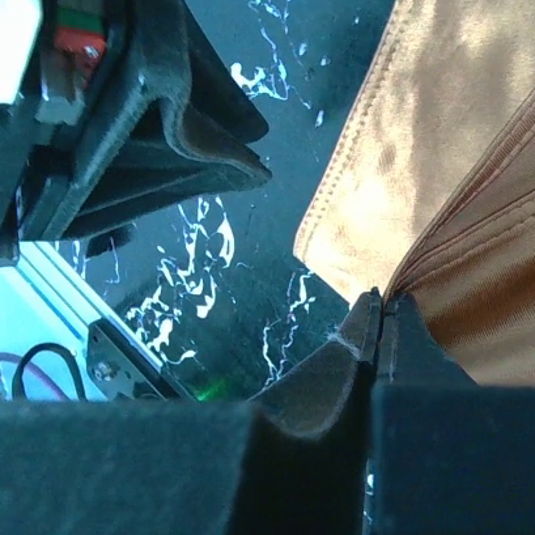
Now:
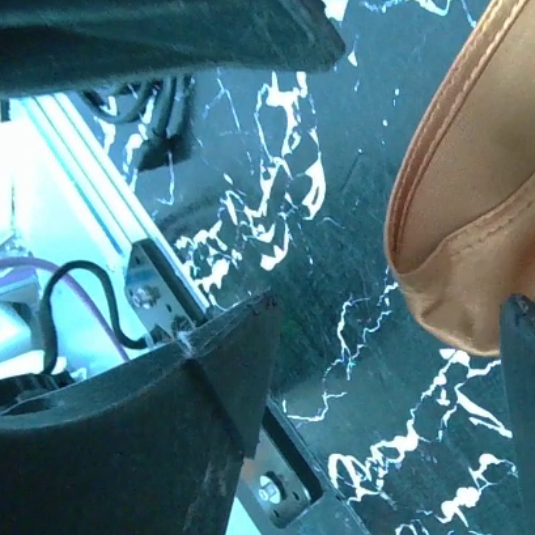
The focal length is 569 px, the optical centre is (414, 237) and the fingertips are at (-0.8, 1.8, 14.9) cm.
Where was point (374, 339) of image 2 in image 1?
[291, 352]
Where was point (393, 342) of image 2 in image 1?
[304, 350]
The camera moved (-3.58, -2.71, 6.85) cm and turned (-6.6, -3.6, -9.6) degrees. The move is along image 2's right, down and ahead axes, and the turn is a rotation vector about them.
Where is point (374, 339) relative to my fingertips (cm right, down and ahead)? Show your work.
Same point in image 1: (291, 352)
Lens distortion: small
Corrected for the turn = (291, 352) rotated by (6.6, 3.6, 9.6) degrees = (318, 266)
Disparity in y = 266 − 339 = -73 px
Pixels from centre = 266 − 237 = 29 px
Depth = (focal length × move down − pixels from centre × move ahead) / disparity = (569 × (-2.71) − 29 × 6.85) / (-73) = (-1541.99 − 198.65) / (-73) = -1740.64 / (-73) = 23.8 cm
Right of the camera = (x − centre x) × depth / focal length = (374 − 414) × 23.8 / 569 = -1.7 cm
Down from the camera = (y − centre y) × depth / focal length = (339 − 237) × 23.8 / 569 = 4.3 cm
From the fingertips = (right, down, depth) − fingertips = (-1.7, 4.3, 23.8) − (-0.8, 1.8, 14.9) = (-0.9, 2.5, 8.9) cm
Between the fingers? no
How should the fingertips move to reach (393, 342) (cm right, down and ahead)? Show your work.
Same point in image 1: (304, 350)
Lens distortion: small
Corrected for the turn = (304, 350) rotated by (6.6, 3.6, 9.6) degrees = (330, 266)
Disparity in y = 266 − 342 = -76 px
Pixels from centre = 266 − 237 = 29 px
Depth = (focal length × move down − pixels from centre × move ahead) / disparity = (569 × (-2.71) − 29 × 6.85) / (-76) = (-1541.99 − 198.65) / (-76) = -1740.64 / (-76) = 22.9 cm
Right of the camera = (x − centre x) × depth / focal length = (393 − 414) × 22.9 / 569 = -0.8 cm
Down from the camera = (y − centre y) × depth / focal length = (342 − 237) × 22.9 / 569 = 4.2 cm
From the fingertips = (right, down, depth) − fingertips = (-0.8, 4.2, 22.9) − (-0.8, 1.8, 14.9) = (0.0, 2.4, 8.0) cm
Between the fingers? no
